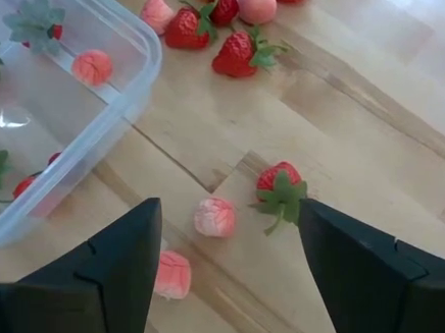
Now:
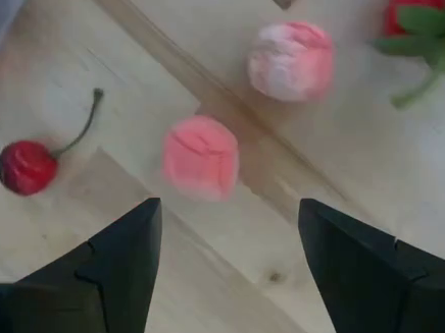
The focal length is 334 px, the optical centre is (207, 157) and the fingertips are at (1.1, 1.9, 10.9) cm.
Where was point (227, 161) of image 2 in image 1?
[184, 270]
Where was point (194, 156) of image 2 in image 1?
[166, 267]
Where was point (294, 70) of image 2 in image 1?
[215, 219]
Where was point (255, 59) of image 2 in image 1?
[197, 215]
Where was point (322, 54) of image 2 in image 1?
[228, 211]
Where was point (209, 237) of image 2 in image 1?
out of view
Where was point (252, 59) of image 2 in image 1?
[195, 216]
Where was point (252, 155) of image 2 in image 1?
[199, 274]
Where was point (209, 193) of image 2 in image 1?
[175, 289]
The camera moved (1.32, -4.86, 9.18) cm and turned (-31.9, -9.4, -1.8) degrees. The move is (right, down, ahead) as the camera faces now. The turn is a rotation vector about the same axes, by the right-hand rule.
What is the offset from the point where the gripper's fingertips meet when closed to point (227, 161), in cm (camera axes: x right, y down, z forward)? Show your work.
Same point in image 1: (184, 270)
Lens distortion: small
Without the rotation = (184, 270) rotated by (31.9, 9.4, 1.8) degrees = (240, 78)
Disparity in y = 78 − 161 = -83 px
Pixels from centre = 78 − 157 = -79 px
Depth = (focal length × move down − pixels from centre × move ahead) ÷ disparity = (334 × (-4.86) − (-79) × 9.18) ÷ (-83) = (-1623.24 − (-725.22)) ÷ (-83) = -898.02 ÷ (-83) = 10.8 cm
Right of the camera = (x − centre x) × depth ÷ focal length = (227 − 207) × 10.8 ÷ 334 = 0.6 cm
Down from the camera = (y − centre y) × depth ÷ focal length = (161 − 157) × 10.8 ÷ 334 = 0.1 cm
From the fingertips = (right, down, depth) − fingertips = (0.6, 0.1, 10.8) − (1.1, 1.9, 10.9) = (-0.5, -1.8, -0.1) cm
Would closing now pinch that exact spot? maybe
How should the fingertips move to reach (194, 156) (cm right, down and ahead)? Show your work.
Same point in image 1: (166, 267)
Lens distortion: small
Without the rotation = (166, 267) rotated by (31.9, 9.4, 1.8) degrees = (222, 75)
Disparity in y = 75 − 156 = -81 px
Pixels from centre = 75 − 157 = -82 px
Depth = (focal length × move down − pixels from centre × move ahead) ÷ disparity = (334 × (-4.86) − (-82) × 9.18) ÷ (-81) = (-1623.24 − (-752.76)) ÷ (-81) = -870.48 ÷ (-81) = 10.7 cm
Right of the camera = (x − centre x) × depth ÷ focal length = (194 − 207) × 10.7 ÷ 334 = -0.4 cm
Down from the camera = (y − centre y) × depth ÷ focal length = (156 − 157) × 10.7 ÷ 334 = 0.0 cm
From the fingertips = (right, down, depth) − fingertips = (-0.4, 0.0, 10.7) − (1.1, 1.9, 10.9) = (-1.5, -1.9, -0.2) cm
Would closing now pinch that exact spot? no
